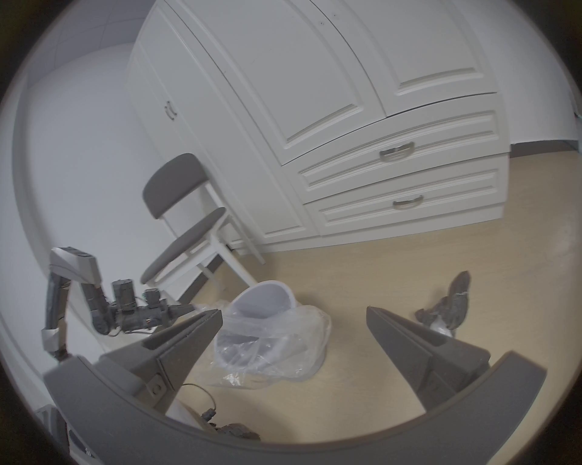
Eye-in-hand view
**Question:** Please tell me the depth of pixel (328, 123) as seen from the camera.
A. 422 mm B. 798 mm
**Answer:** A.

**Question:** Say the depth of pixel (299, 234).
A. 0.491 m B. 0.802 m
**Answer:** B.

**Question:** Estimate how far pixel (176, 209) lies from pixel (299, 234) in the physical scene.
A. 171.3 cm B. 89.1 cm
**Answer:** B.

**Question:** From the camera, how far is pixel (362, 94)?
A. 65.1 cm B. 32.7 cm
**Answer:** B.

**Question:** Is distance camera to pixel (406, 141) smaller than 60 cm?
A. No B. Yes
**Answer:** B.

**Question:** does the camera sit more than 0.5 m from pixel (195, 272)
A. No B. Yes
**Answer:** B.

